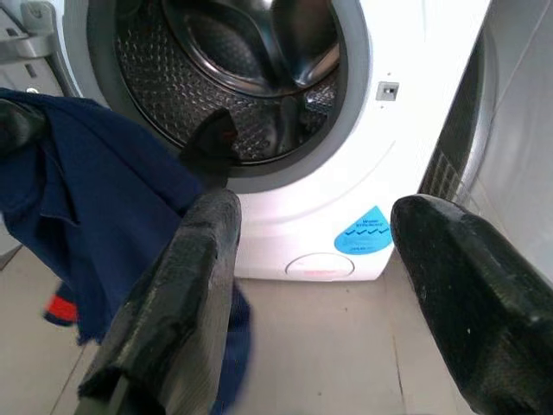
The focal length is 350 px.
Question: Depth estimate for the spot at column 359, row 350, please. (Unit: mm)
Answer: 614 mm.

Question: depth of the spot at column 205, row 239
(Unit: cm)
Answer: 6.7 cm.

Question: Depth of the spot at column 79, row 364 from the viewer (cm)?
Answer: 61.7 cm.

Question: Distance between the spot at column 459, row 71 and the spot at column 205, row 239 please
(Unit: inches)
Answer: 15.6 in.

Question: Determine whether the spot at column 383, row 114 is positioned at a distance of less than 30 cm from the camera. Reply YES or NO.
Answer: NO.

